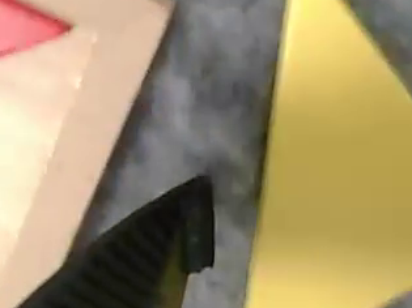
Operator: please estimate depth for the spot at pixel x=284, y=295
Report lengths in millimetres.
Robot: 118
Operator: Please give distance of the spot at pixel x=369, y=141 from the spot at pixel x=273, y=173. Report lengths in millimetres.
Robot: 18
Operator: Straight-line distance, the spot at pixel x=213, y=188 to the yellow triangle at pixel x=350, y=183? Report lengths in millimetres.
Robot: 28
